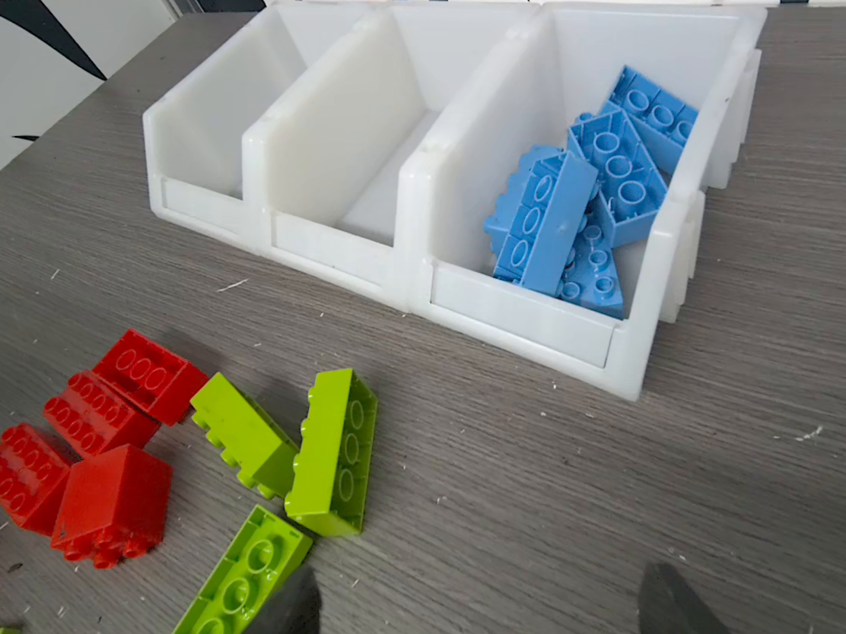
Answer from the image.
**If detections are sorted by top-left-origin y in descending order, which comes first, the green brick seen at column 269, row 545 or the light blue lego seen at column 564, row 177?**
the green brick

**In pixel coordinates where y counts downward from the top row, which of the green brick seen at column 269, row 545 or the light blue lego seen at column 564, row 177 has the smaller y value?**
the light blue lego

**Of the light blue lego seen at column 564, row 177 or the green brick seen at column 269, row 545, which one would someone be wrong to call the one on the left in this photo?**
the light blue lego

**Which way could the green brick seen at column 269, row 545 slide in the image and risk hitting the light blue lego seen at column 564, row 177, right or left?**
right

